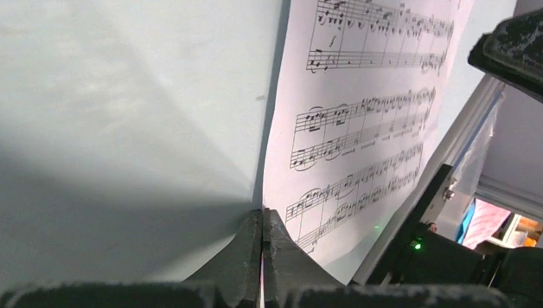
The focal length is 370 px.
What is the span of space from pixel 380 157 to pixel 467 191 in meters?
0.411

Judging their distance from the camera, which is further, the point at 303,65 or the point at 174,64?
the point at 303,65

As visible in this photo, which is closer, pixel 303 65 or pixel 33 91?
pixel 33 91

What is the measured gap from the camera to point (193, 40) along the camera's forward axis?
100 millimetres

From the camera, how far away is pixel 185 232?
0.126m

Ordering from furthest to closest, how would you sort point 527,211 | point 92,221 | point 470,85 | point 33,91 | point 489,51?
point 527,211, point 470,85, point 489,51, point 92,221, point 33,91

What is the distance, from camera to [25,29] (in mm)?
71

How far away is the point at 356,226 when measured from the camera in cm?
24.7

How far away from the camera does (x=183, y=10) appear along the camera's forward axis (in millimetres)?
95

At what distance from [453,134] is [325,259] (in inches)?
9.32

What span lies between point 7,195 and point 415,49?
212mm

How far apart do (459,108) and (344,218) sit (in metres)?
0.215

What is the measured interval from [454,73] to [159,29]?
0.278 meters

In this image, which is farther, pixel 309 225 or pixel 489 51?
pixel 309 225

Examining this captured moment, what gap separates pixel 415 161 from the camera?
0.310 metres

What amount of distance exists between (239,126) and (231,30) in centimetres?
3.1

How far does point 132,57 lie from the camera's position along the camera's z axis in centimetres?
8.9

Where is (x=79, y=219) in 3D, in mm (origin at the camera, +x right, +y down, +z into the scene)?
(-49, 17, 94)

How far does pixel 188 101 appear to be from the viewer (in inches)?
4.19

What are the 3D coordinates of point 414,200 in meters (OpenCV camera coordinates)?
(0.135, 0.044, 0.348)

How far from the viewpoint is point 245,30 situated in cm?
11.3

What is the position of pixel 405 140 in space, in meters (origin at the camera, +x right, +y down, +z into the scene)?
(0.096, -0.010, 0.267)

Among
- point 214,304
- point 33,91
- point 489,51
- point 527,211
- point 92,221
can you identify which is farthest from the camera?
point 527,211
